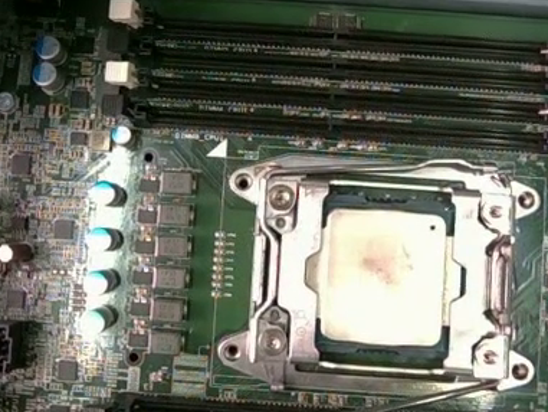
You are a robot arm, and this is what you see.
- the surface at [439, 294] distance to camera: 0.182 m
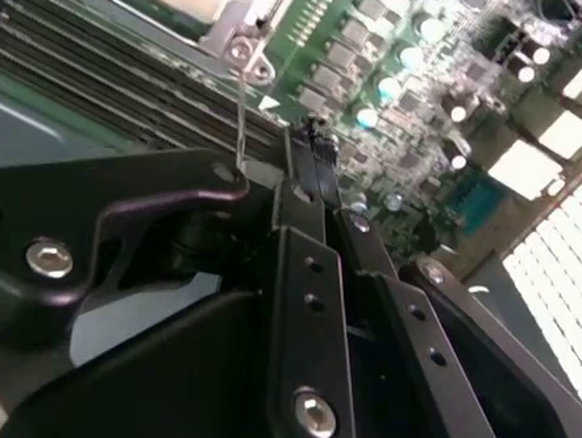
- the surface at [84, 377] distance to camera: 0.063 m
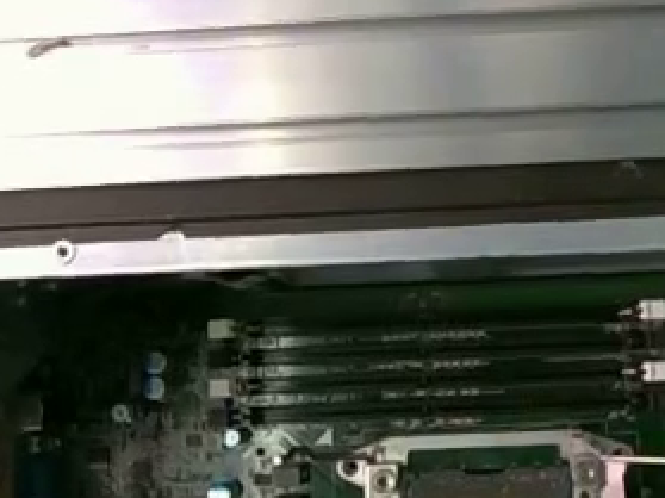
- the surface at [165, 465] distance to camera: 0.347 m
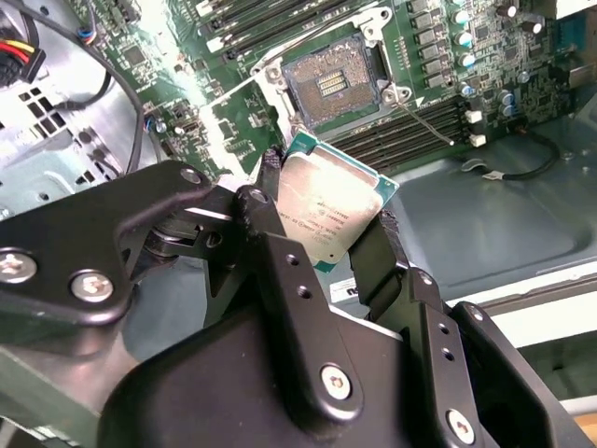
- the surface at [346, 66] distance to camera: 0.259 m
